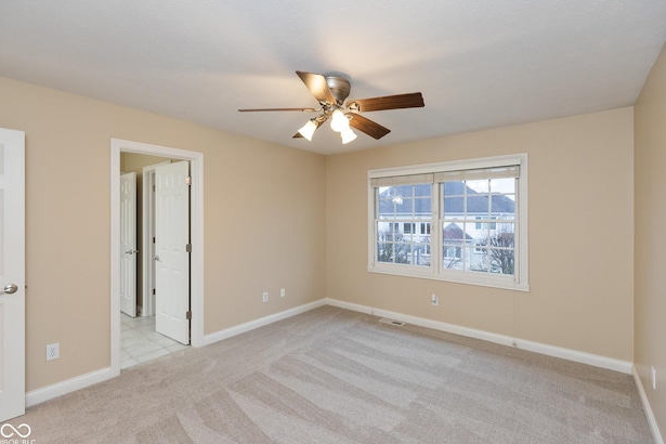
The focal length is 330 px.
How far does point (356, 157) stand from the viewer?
15.9ft

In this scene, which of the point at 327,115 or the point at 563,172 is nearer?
the point at 327,115

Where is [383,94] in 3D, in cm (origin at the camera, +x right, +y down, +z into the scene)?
(41, -102, 264)

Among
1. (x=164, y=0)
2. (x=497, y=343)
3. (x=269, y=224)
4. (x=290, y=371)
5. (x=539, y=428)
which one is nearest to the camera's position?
(x=164, y=0)

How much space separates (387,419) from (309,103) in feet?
8.38

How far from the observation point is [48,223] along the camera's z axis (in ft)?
8.29

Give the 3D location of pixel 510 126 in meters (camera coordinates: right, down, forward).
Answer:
(1.91, -1.03, 3.55)

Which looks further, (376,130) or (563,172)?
(563,172)

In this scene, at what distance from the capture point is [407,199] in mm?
4495

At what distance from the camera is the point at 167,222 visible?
3.88 m

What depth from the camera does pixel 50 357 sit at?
8.32 feet

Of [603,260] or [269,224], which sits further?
[269,224]

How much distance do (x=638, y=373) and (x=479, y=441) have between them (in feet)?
5.69

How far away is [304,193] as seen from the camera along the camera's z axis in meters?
4.86

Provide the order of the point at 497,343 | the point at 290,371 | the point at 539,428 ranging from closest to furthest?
the point at 539,428, the point at 290,371, the point at 497,343

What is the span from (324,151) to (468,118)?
214cm

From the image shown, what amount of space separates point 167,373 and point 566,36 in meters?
3.84

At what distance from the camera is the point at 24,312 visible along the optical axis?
2350mm

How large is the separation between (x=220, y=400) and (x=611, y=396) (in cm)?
305

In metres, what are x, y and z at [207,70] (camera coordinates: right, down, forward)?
(-0.86, -1.03, 2.25)

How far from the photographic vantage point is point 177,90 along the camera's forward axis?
259cm

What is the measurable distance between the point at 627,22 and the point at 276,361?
3.49 meters

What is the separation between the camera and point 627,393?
2.62 m
